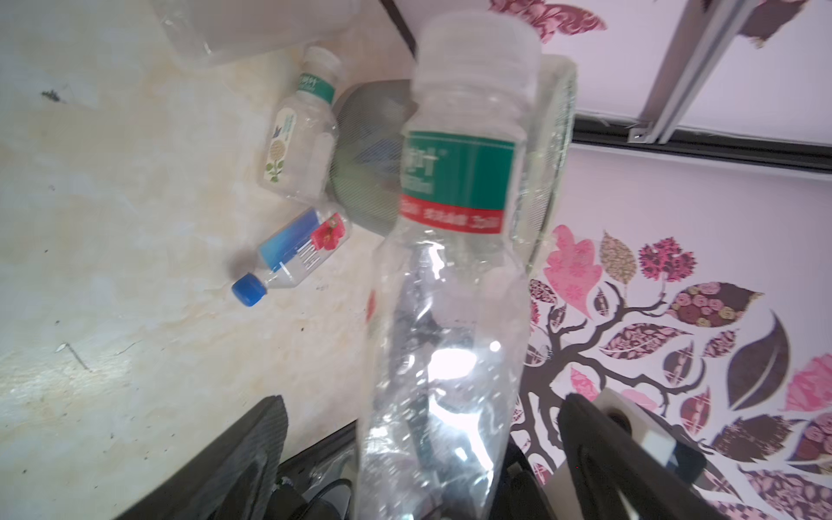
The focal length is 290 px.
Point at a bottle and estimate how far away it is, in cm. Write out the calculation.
Position in the image: (301, 143)
Edge pixels: (287, 196), (329, 51)
Apparent size = sqrt((329 - 287)^2 + (196 - 51)^2) = 151 px
Physical size: about 16.3 cm
Depth = focal length * physical size / apparent size = 290 * 16.3 / 151 = 31.3 cm
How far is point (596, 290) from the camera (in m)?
0.594
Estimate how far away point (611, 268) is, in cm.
58.8
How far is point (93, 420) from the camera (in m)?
0.266
